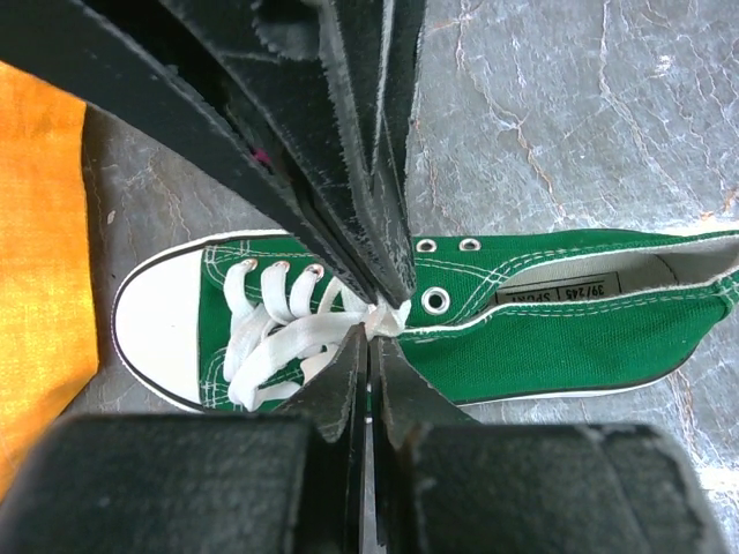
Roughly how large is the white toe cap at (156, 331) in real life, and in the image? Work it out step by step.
Physical size ~ 6.1 cm
Opposite edges: (156, 392), (158, 260)
Size in the image = sqrt((158 - 156)**2 + (392 - 260)**2) = 132 px
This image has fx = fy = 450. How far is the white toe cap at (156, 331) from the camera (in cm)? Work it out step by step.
Depth = focal length * physical size / size in the image = 450 * 6.1 / 132 = 20.8 cm
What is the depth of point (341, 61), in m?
0.063
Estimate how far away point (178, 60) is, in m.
0.062
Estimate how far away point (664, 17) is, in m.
0.220
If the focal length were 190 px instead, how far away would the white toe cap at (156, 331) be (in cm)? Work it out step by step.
Depth = focal length * physical size / size in the image = 190 * 6.1 / 132 = 8.8 cm
